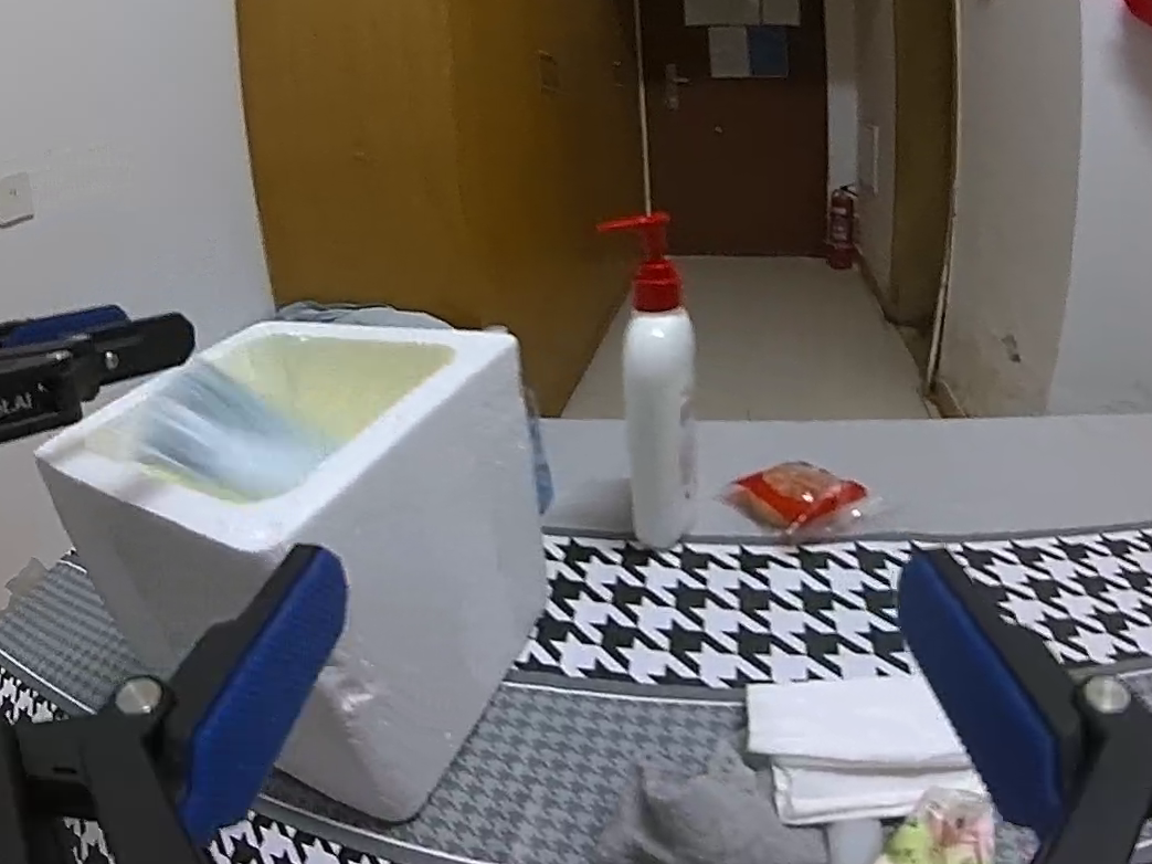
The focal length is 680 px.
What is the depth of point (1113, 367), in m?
1.17
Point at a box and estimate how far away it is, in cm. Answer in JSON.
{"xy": [399, 579], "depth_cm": 22.6}
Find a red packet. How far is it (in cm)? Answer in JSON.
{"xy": [796, 496], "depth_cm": 41.1}
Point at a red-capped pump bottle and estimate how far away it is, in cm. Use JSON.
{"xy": [661, 402], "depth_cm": 37.2}
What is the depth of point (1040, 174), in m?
1.23
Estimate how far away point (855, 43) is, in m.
3.29
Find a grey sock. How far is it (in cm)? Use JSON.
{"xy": [708, 833], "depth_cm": 18.5}
